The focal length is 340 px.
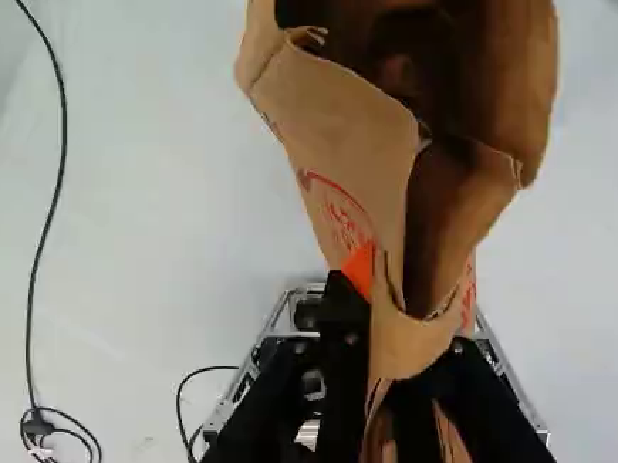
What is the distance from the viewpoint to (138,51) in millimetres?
993

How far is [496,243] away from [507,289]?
163mm

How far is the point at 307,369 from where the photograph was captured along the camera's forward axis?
0.431ft

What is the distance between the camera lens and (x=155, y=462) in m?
1.480

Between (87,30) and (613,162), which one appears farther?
(87,30)

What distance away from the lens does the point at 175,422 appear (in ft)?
4.606

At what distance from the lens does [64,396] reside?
1446 mm

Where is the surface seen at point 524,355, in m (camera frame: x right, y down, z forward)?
(0.719, 0.422, 1.050)

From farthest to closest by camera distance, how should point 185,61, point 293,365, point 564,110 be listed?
point 185,61, point 564,110, point 293,365

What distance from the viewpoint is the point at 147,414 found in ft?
4.631

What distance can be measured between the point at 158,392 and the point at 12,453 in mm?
736

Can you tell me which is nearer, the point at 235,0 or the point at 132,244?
the point at 235,0

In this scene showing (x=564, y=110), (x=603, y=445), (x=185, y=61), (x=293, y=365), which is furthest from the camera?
(x=603, y=445)

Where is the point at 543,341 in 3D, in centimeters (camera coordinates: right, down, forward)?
(76.9, 37.0, 102.0)

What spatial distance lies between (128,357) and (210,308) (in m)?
0.365

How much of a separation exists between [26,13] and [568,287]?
1762mm

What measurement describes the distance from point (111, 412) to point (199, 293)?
2.053ft

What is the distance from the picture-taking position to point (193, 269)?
1.184 m

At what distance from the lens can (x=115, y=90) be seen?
3.420 feet

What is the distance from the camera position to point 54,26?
101.8cm

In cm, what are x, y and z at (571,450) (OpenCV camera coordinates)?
(95.1, 81.0, 112.1)

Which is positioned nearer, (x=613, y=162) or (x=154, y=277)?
(x=613, y=162)

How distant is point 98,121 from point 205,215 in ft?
1.300
